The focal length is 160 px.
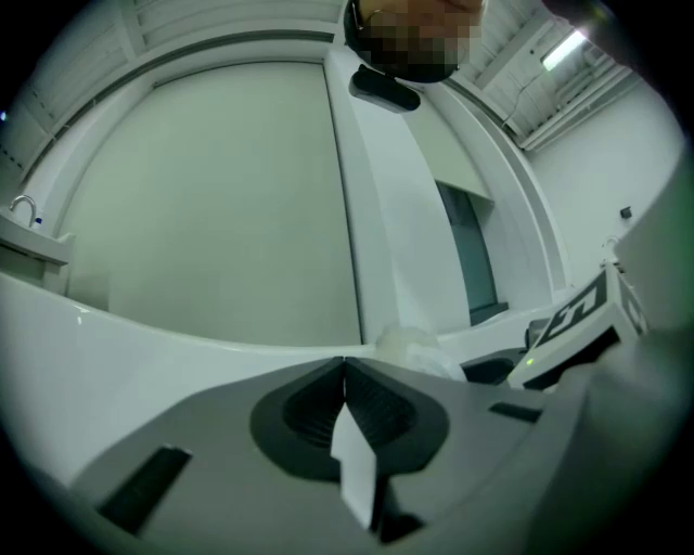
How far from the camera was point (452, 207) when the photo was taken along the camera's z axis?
37.62 inches

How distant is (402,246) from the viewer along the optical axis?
31.6 centimetres

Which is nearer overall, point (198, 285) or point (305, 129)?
point (198, 285)

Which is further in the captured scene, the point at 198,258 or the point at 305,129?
the point at 305,129

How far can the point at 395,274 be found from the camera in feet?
0.979

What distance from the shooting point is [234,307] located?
14.39 inches

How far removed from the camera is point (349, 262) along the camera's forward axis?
46.4 cm

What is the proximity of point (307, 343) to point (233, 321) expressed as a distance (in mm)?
196

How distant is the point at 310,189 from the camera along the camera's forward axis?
491 millimetres

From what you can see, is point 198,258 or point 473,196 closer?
point 198,258

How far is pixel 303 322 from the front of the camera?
0.399 meters

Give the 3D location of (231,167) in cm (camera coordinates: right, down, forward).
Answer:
(-40.8, -39.6, 45.0)

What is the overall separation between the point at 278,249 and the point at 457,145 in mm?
1363

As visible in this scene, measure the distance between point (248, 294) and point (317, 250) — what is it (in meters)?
0.215

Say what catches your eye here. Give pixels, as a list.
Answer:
- scrubber [410, 349]

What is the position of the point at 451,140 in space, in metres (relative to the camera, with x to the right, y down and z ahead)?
(0.756, -0.985, 0.841)

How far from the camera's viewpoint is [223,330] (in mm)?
348

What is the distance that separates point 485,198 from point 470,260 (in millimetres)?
400
